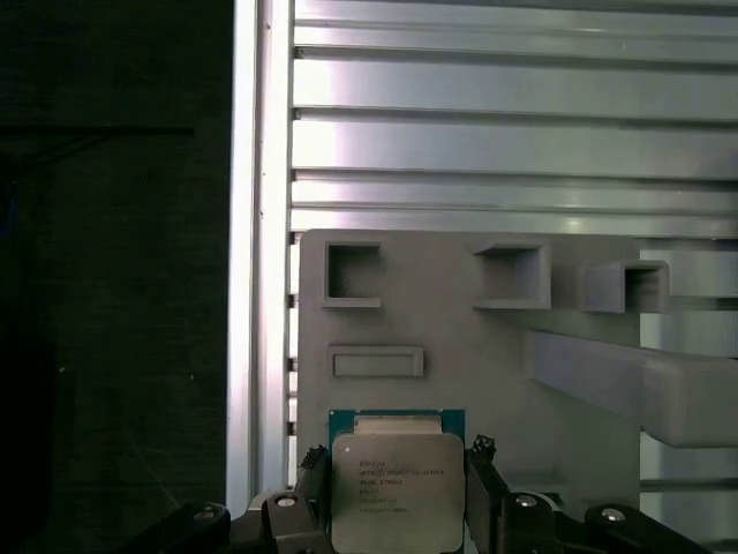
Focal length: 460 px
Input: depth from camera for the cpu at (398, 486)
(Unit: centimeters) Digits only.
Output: 14.6
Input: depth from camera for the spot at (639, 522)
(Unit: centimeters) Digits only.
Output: 10.3
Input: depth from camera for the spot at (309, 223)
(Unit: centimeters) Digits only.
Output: 29.1
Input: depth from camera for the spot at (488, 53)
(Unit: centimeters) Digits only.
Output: 29.8
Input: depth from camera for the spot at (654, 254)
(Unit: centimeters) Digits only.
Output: 30.1
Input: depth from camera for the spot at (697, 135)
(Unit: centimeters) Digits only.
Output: 30.3
